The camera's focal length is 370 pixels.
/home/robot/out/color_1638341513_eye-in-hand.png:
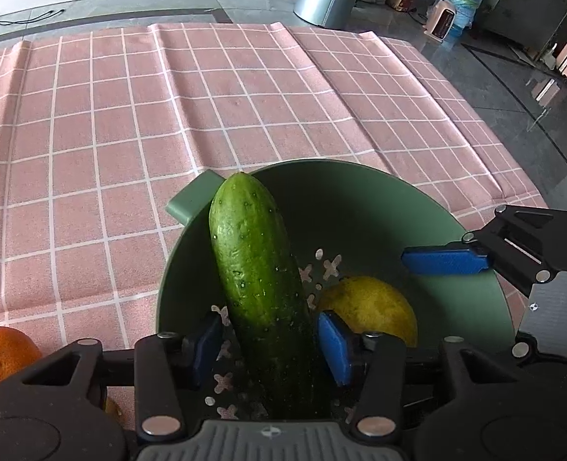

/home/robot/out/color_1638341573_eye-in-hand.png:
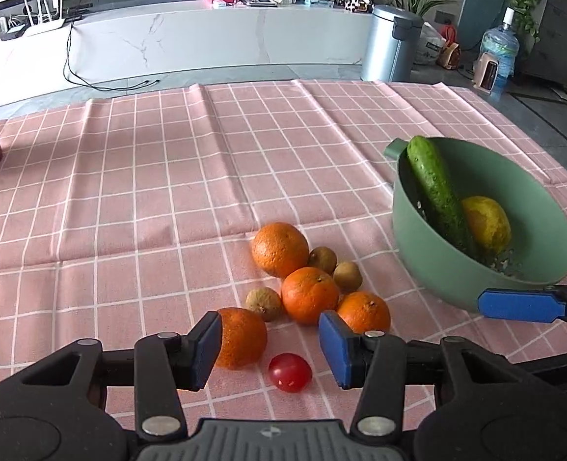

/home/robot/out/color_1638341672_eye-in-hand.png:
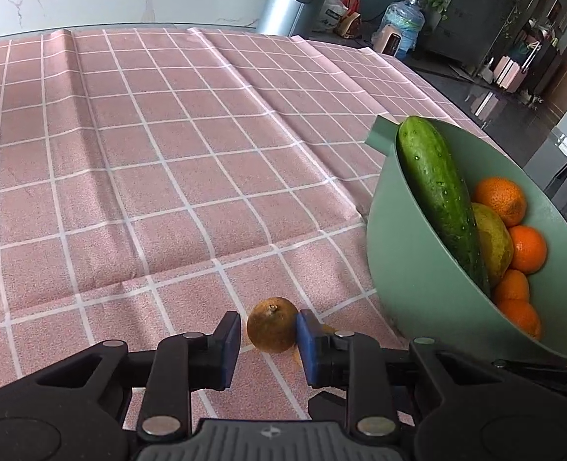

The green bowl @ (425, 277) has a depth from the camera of 16 centimeters.
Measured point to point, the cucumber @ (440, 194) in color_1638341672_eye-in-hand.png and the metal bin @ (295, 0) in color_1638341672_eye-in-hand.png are 146 centimeters apart.
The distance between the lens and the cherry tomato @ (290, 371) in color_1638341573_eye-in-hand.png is 23 centimeters.
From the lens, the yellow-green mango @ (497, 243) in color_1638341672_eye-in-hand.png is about 21 centimeters away.
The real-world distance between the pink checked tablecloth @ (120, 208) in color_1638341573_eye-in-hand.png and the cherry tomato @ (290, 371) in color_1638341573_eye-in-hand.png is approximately 23 centimeters.
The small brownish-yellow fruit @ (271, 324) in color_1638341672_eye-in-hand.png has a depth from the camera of 15 centimeters.
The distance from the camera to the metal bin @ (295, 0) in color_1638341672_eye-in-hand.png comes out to 131 centimeters.
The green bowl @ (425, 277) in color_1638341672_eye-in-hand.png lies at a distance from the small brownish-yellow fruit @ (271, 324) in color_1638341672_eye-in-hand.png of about 7 centimeters.
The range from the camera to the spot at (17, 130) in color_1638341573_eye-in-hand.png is 43 centimeters.
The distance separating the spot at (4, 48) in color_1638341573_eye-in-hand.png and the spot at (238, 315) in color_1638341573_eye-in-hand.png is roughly 172 centimeters.
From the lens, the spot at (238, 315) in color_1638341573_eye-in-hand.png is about 23 centimeters away.
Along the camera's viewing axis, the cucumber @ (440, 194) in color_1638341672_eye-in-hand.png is 18 centimeters out.
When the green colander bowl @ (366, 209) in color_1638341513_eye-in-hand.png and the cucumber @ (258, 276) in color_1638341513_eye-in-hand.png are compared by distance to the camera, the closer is the cucumber.
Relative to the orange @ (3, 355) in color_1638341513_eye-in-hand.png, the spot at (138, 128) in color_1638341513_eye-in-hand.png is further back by 15 centimeters.
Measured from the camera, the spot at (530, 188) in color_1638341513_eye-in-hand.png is 43 centimeters away.
